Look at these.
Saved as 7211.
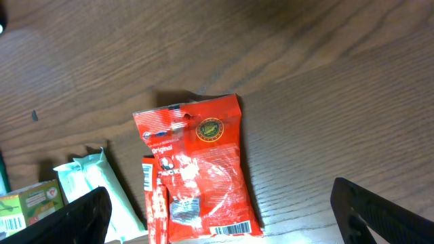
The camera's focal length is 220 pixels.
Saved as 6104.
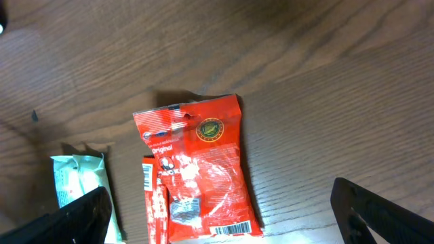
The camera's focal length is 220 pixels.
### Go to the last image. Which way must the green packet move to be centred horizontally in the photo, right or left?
right

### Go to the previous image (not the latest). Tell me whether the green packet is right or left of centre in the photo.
left

